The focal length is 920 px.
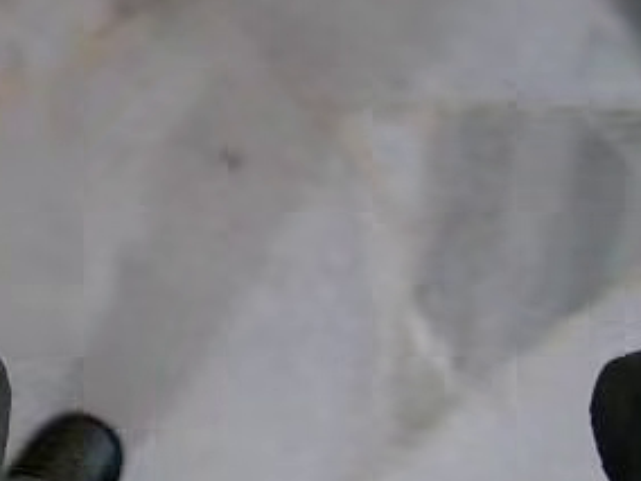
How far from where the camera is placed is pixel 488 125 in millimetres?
643

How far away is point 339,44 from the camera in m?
0.630

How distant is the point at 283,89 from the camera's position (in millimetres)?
623

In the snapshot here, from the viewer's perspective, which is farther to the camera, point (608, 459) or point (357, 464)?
point (357, 464)

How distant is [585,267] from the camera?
648mm

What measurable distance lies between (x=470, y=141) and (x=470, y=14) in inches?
3.33

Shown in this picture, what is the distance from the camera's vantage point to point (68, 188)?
0.600 metres

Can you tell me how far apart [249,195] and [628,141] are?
0.261 meters

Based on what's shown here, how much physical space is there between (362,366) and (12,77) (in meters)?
0.300

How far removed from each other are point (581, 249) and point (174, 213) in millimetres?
276

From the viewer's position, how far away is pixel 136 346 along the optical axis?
0.602m

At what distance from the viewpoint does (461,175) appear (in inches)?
25.14

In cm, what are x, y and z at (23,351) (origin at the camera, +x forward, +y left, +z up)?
(59.2, 19.6, -7.3)

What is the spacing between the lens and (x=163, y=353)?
60.5 centimetres

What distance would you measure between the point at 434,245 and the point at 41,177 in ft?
0.870

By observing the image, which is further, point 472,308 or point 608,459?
point 472,308

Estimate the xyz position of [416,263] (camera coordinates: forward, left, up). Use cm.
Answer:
(63.1, -6.3, -1.6)

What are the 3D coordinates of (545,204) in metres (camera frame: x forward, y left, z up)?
(0.646, -0.150, 0.023)

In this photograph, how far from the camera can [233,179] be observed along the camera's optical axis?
0.615 meters

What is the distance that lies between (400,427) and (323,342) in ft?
0.256

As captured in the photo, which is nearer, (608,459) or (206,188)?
(608,459)
